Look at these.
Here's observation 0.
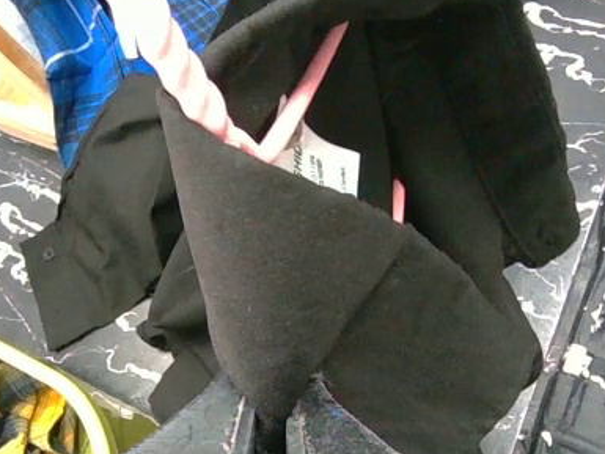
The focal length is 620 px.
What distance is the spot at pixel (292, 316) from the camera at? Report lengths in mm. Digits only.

99

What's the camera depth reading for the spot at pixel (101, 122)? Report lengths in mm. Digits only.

517

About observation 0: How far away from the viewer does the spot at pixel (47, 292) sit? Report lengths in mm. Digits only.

568

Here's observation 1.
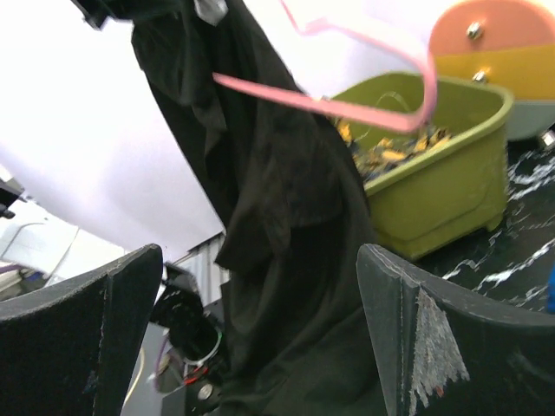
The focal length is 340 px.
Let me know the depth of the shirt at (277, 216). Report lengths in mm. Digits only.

250

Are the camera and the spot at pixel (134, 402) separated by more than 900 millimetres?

no

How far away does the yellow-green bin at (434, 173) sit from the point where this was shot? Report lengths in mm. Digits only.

384

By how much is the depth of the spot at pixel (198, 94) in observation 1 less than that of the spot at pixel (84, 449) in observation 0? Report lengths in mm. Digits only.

216

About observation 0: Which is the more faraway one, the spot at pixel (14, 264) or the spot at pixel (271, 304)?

spot at pixel (14, 264)

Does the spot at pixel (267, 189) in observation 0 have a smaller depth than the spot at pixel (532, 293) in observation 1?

yes

